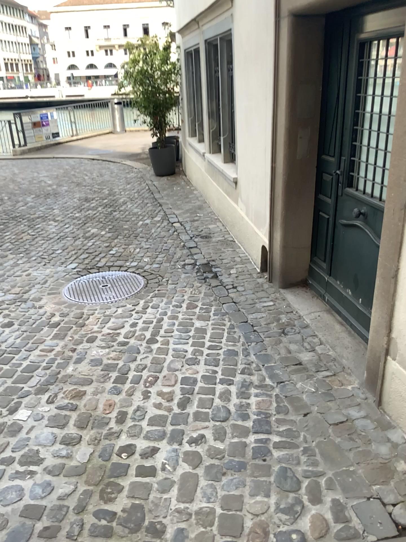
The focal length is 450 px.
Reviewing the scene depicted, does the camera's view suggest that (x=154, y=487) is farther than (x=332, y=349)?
No

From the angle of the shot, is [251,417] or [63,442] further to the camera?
[251,417]

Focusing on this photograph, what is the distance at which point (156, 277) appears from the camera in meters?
4.07

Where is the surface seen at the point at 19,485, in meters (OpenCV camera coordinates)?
(-0.78, 0.93, 1.90)

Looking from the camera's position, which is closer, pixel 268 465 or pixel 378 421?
pixel 268 465

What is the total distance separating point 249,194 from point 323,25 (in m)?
1.71

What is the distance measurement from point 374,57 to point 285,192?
1.16 meters

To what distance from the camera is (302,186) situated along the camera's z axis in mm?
3395

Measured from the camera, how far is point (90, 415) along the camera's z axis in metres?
2.32

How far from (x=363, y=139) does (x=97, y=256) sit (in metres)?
2.92

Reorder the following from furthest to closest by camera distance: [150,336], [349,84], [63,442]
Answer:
[150,336] > [349,84] > [63,442]

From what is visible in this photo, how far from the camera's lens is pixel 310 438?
213cm

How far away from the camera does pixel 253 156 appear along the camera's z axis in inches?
166

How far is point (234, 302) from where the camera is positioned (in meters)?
3.55

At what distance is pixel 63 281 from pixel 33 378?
1.53m

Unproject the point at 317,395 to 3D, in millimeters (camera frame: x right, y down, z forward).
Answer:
(625, 710, 2428)

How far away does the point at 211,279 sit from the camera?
3.99 m

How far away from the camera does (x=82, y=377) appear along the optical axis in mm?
2641

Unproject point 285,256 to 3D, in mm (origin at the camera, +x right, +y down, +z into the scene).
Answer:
(678, -72, 3639)

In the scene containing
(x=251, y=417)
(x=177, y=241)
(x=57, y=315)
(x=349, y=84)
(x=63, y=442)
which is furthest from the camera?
(x=177, y=241)

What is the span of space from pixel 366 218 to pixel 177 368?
4.79 ft

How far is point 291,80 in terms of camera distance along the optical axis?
10.2 ft

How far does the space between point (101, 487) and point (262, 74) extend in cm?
328
